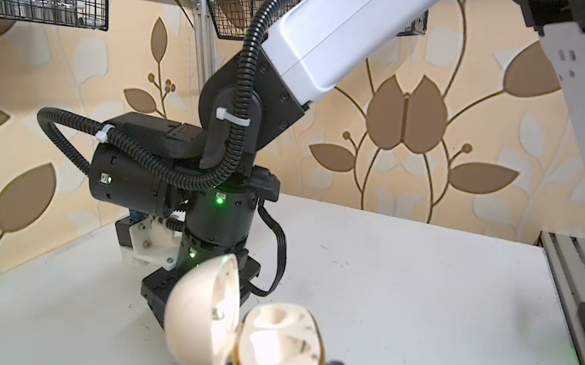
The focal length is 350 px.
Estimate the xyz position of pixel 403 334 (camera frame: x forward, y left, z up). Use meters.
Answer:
(0.400, -0.124, -0.161)

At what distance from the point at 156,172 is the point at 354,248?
0.397 meters

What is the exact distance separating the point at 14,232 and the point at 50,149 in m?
0.133

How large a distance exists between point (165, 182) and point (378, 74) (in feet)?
1.812

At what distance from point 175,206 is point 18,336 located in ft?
0.950

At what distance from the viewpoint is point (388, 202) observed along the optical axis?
0.756m

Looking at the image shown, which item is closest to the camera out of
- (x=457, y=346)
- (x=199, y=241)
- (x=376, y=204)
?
(x=199, y=241)

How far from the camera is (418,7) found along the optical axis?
0.739 ft

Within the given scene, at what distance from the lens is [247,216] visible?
27.4 centimetres

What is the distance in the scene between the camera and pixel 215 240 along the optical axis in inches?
10.69

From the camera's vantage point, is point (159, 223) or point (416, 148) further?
point (416, 148)

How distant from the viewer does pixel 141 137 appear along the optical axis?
0.828ft

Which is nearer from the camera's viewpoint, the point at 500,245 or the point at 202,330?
the point at 202,330

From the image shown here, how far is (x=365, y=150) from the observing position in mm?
749

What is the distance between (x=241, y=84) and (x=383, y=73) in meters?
0.537

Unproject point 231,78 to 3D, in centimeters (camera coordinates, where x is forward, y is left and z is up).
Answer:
(22.9, 4.0, 6.4)

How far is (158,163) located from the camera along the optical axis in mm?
250

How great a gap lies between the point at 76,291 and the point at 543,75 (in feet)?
2.525

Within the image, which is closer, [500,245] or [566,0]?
[566,0]

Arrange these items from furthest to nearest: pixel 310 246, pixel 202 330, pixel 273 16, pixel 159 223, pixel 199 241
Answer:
pixel 310 246, pixel 159 223, pixel 199 241, pixel 273 16, pixel 202 330

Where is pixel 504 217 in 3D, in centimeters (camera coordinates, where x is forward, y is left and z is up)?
(66.2, -39.0, -6.0)

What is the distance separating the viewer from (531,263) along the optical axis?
0.541m

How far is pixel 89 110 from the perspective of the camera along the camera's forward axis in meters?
0.615
